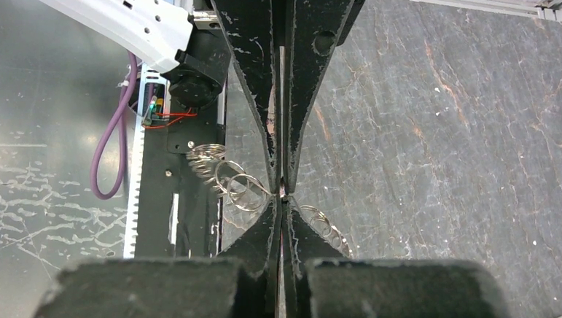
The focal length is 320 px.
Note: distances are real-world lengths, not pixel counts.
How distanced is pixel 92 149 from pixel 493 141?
0.675 metres

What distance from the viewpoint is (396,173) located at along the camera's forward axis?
20.78 inches

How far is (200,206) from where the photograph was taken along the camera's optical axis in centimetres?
46.1

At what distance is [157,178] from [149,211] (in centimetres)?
4.8

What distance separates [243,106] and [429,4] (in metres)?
0.428

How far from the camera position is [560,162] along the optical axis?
0.594 m

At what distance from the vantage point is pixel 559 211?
22.46 inches

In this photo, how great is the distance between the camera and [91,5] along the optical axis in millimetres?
296

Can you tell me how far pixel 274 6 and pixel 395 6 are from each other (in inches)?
23.38

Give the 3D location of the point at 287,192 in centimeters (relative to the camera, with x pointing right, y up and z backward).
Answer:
(0.3, -1.7, -15.7)

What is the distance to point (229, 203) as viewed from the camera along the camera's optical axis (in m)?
0.470

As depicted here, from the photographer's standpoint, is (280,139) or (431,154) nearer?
(280,139)

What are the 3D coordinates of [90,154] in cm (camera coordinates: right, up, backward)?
(-27.0, 0.6, -44.7)

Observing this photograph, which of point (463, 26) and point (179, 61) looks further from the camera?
point (463, 26)

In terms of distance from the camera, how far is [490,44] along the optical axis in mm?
622

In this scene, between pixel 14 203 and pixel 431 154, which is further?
pixel 431 154

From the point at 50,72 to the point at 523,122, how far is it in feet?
2.678

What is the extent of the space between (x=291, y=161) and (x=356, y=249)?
389mm

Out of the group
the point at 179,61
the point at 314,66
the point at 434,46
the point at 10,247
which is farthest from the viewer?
the point at 434,46

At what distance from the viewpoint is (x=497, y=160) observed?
1.868 feet

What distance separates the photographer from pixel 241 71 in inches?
4.67

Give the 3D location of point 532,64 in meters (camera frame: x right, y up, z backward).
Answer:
(0.511, 0.192, -0.631)

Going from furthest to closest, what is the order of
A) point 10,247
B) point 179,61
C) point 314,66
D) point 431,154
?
point 431,154 > point 10,247 > point 179,61 > point 314,66
